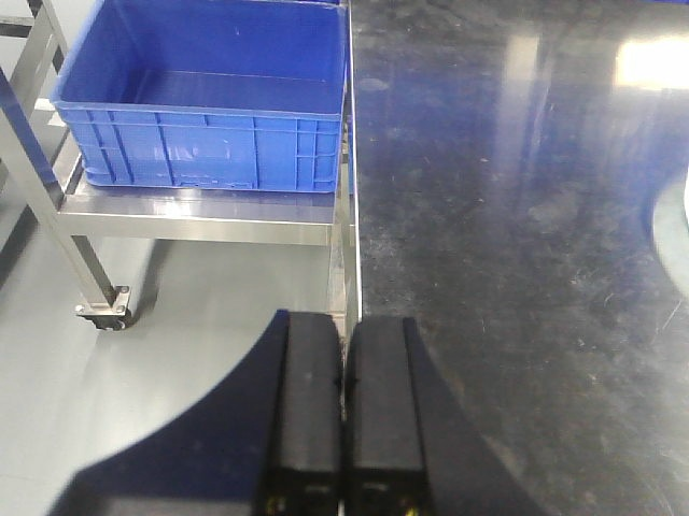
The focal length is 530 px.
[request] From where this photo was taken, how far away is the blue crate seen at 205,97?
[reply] 105.3 cm
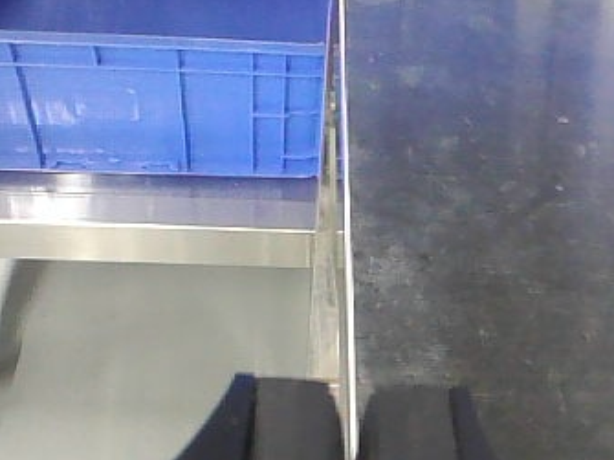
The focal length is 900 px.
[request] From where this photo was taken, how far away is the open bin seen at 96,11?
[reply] 107.4 cm
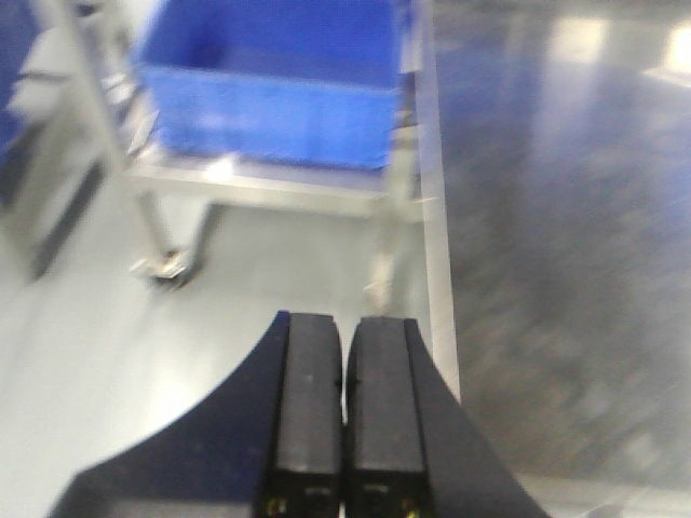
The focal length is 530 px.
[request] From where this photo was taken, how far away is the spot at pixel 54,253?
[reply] 130.7 cm
